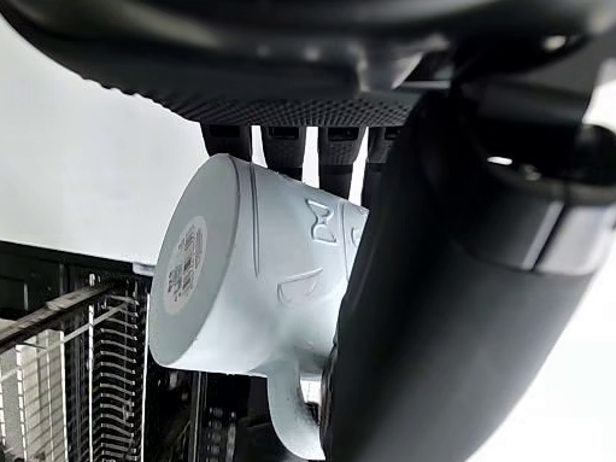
Find the distance between the spot at pixel x=163, y=381 and the camera.
A. 63.3 cm
B. 35.9 cm
C. 11.6 cm
D. 20.4 cm
A. 63.3 cm
Does the camera see the spot at pixel x=106, y=376 from a shorter distance than the spot at pixel x=323, y=256?
A. No
B. Yes
A. No
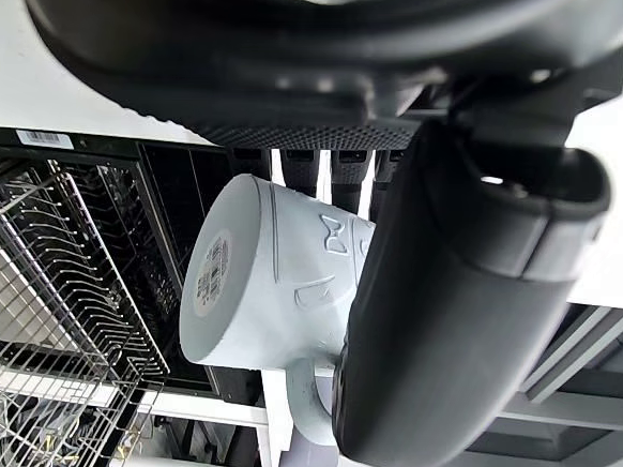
Find the distance between the spot at pixel x=314, y=221 and the camera.
A. 10.9 cm
B. 5.4 cm
C. 7.7 cm
D. 15.4 cm
A. 10.9 cm
Does the camera see the spot at pixel x=231, y=23 from a shorter distance than the spot at pixel x=255, y=296?
A. No
B. Yes
B. Yes
